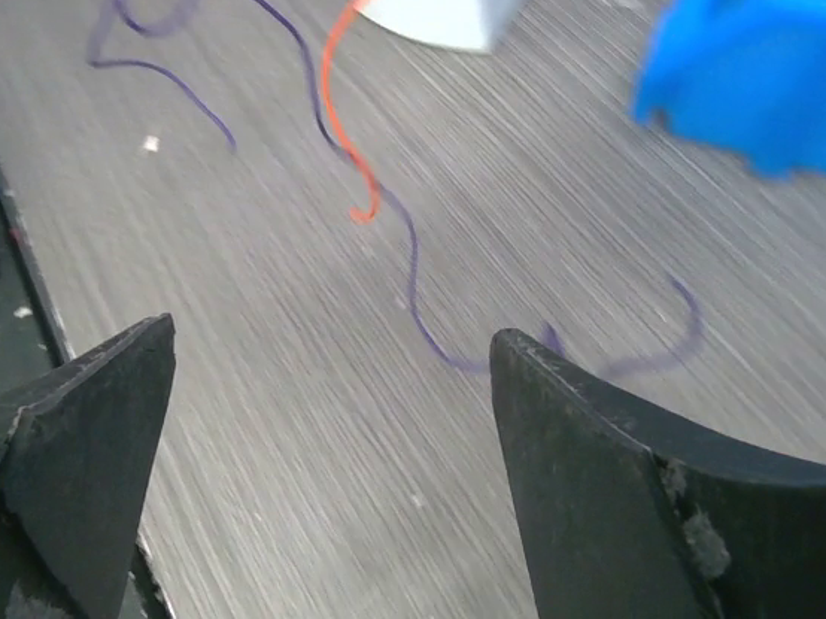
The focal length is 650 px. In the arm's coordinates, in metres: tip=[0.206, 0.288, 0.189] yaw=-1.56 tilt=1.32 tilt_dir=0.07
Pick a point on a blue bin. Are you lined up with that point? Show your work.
Blue bin: pixel (805, 73)
Going straight down, the gripper lands at: (424, 449)
Gap right in the image ≈ 0.162 m
Gap up in the image ≈ 0.120 m
Image right, in the arm's axes = (cos(yaw), sin(yaw)) = (cos(-1.56), sin(-1.56)) = (0.011, -1.000)
Image up, in the arm's axes = (-sin(yaw), cos(yaw)) = (1.000, 0.011)
Move = gap right × image right + gap up × image up = 0.162 × (0.011, -1.000) + 0.120 × (1.000, 0.011) = (0.122, -0.161) m
Goal = tip + move = (0.206, 0.288) + (0.122, -0.161) = (0.328, 0.127) m
Length of the move = √(0.122² + (-0.161)²) = 0.202 m
Lined up (within 0.02 m)? 0.202 ≥ 0.02, so no
